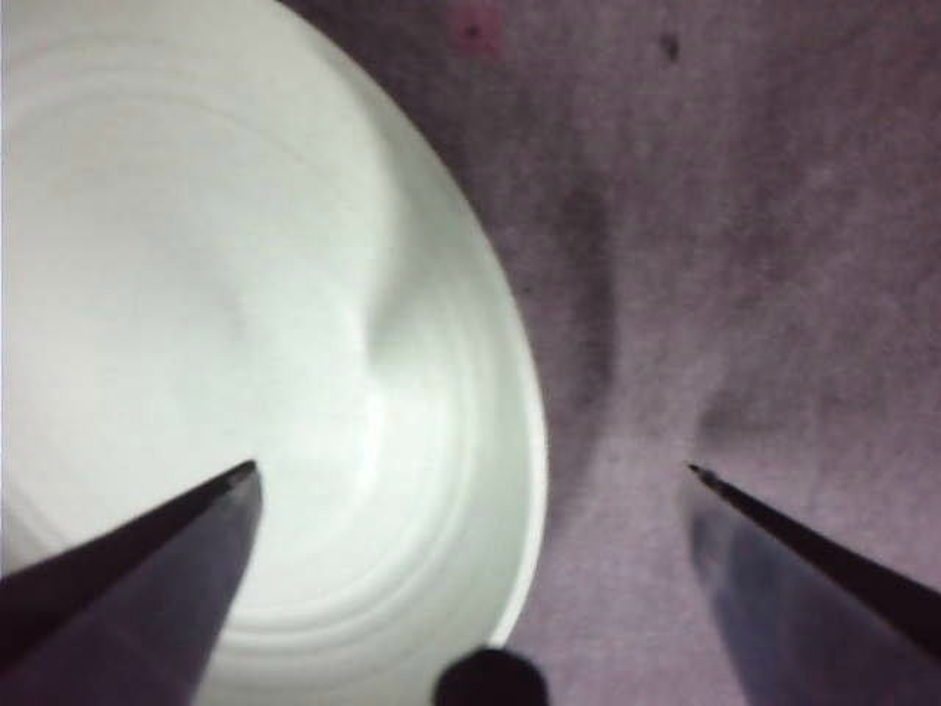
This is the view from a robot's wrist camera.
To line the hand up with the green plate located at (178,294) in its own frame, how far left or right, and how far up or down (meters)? The in-plane displacement from the gripper axis to the green plate located at (178,294) amounts to 0.077 meters left and 0.024 meters up.
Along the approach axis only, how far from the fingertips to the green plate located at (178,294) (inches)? Measured along the approach axis, the fingertips are short of the green plate located at (178,294) by 1.9 inches.
